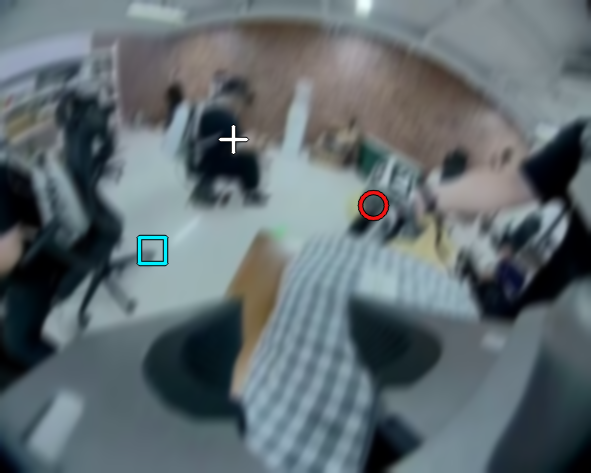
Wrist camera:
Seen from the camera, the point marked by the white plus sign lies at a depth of 0.99 m.
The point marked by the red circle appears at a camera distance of 0.30 m.
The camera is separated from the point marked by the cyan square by 0.95 m.
